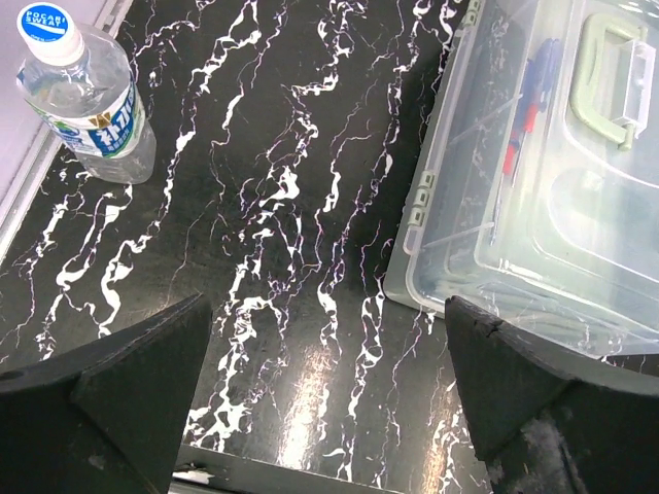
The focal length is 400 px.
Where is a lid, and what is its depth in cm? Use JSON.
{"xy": [51, 35], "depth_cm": 23.7}
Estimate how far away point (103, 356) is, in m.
0.085
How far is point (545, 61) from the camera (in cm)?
33.2
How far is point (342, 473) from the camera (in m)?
0.421
